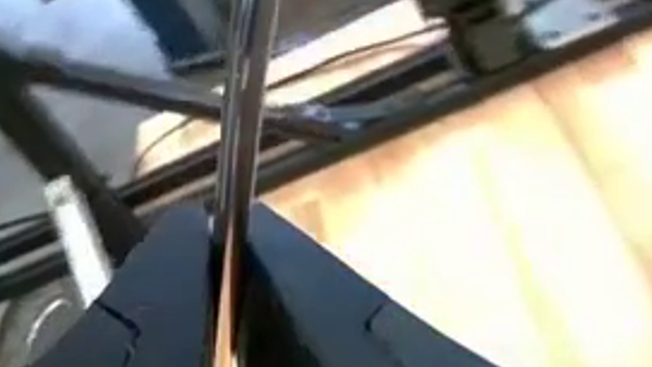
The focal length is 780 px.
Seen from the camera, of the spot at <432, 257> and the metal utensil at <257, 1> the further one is the spot at <432, 257>.
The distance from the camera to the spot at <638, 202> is 546 millimeters.
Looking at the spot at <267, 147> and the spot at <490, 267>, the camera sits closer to the spot at <490, 267>.
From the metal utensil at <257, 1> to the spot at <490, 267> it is 489 millimeters.
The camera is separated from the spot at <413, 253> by 589 millimeters.
